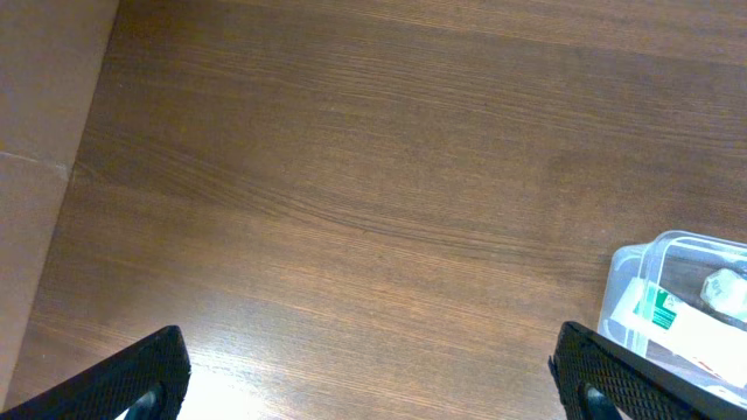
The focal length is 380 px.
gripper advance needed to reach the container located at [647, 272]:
20.9 centimetres
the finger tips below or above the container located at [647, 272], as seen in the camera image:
below
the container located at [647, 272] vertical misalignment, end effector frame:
down: 12.6 centimetres
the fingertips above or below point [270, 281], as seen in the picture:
below
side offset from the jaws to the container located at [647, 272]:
right: 24.5 centimetres
